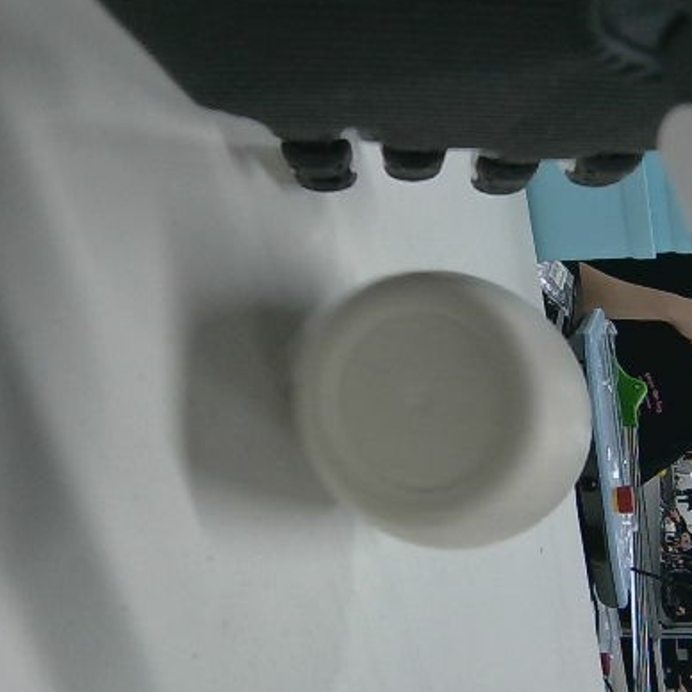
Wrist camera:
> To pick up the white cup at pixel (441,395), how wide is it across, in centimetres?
Around 7.5 centimetres
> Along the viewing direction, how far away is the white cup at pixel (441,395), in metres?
Around 0.201 metres
